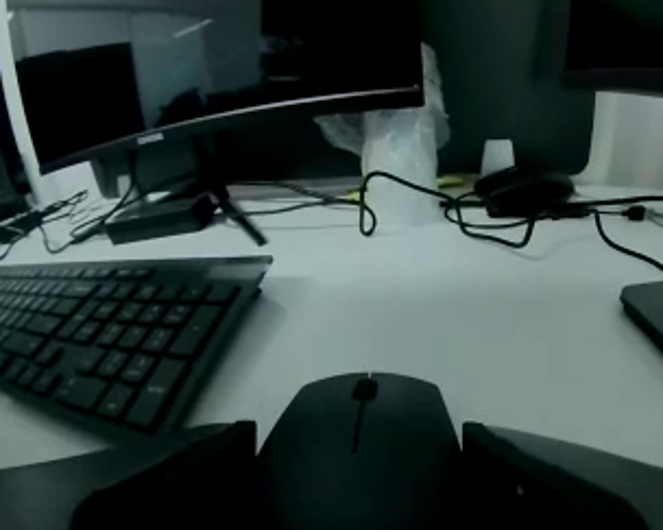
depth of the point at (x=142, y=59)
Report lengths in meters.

It's roughly 0.313 meters from the lens.

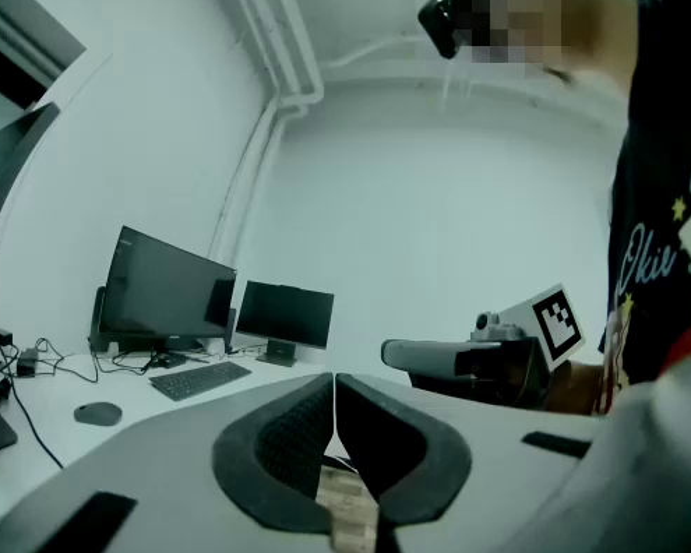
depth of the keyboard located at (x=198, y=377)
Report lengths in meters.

It's roughly 0.587 meters from the lens.

